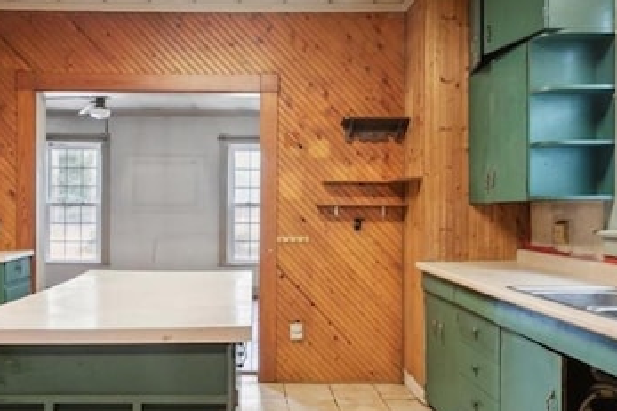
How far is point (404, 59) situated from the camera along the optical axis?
4.44 m

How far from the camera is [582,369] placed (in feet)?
7.73

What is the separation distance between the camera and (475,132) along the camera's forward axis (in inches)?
152

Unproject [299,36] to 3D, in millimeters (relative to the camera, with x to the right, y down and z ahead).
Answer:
(-82, -1307, 4394)

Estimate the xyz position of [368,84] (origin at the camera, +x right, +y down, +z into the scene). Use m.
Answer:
(0.45, -0.93, 4.43)

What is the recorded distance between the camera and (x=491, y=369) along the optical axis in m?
2.81

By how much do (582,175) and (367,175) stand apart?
1586 millimetres

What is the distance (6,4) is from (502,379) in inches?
167

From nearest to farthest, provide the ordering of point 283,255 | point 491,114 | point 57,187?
point 491,114 < point 283,255 < point 57,187

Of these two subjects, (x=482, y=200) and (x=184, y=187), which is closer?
(x=482, y=200)

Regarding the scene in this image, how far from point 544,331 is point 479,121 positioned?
1.82 m

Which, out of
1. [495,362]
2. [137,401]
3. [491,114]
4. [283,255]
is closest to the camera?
[137,401]

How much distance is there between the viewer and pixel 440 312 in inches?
141

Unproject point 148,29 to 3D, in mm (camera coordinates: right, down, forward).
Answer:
(-1251, -1364, 4294)

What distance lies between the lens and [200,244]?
26.4ft

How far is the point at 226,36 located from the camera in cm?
435

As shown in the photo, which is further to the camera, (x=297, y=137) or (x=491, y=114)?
(x=297, y=137)

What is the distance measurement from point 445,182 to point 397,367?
1.51 metres

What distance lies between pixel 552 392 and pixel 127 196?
6.74 metres

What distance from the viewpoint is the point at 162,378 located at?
6.00ft

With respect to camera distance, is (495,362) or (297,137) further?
(297,137)

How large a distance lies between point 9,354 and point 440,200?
2925 millimetres

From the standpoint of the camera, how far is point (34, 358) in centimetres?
178
